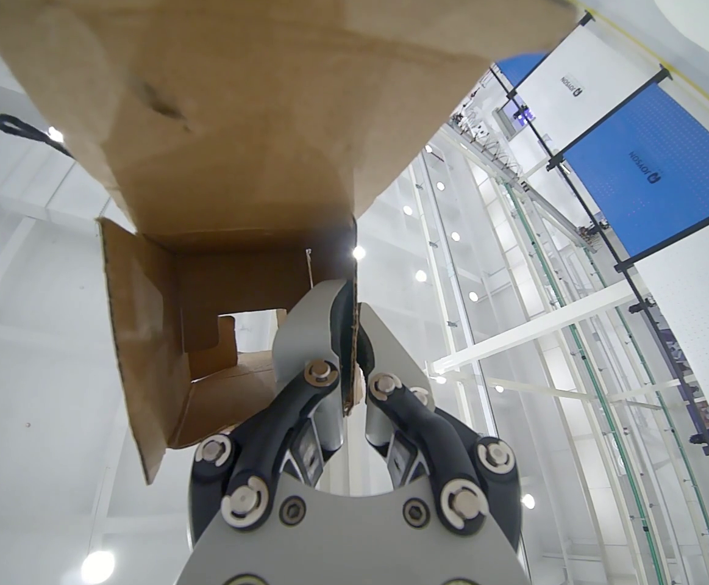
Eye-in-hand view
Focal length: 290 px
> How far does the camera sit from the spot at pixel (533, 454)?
4.44 meters
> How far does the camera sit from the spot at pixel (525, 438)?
4.53 meters
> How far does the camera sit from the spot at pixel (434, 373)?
4.12 meters
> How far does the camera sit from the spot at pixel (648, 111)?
2.40 meters
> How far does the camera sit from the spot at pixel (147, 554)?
3.49 meters
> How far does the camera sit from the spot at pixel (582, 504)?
4.10 meters
